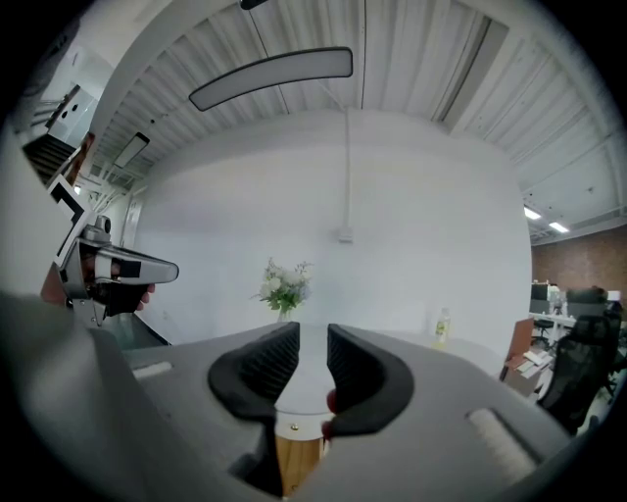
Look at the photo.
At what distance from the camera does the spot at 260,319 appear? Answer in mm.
951
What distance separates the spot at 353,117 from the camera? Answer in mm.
1040
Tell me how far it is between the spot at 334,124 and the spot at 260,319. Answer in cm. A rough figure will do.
168
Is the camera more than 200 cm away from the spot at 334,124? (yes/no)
no
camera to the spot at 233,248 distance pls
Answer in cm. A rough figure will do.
105
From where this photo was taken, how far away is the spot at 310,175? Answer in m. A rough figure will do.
1.02
